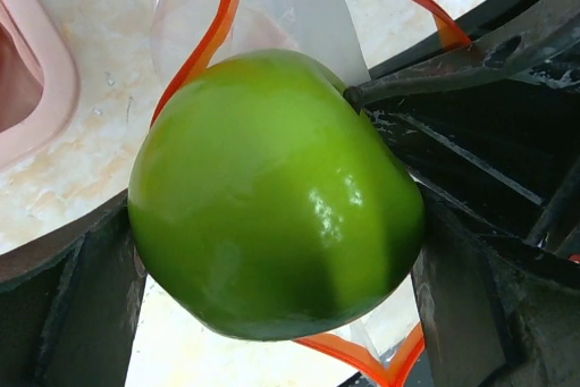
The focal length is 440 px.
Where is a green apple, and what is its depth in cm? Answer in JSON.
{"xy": [276, 215], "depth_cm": 9.7}
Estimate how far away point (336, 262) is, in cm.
9.9
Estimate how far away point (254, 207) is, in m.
0.10
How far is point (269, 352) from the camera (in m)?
0.36
